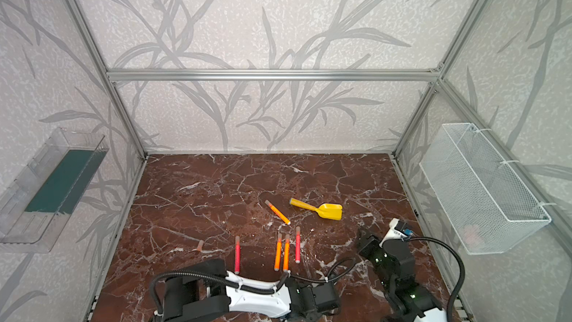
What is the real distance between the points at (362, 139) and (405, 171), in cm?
24.3
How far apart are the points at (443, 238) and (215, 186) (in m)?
0.895
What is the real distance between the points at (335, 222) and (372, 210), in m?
0.167
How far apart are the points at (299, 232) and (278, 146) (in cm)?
45.6
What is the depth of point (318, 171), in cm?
117.7
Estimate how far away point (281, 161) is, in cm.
121.0
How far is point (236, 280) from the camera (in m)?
0.490
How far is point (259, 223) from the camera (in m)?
1.005
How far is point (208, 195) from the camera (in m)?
1.089
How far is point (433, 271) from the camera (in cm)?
89.4
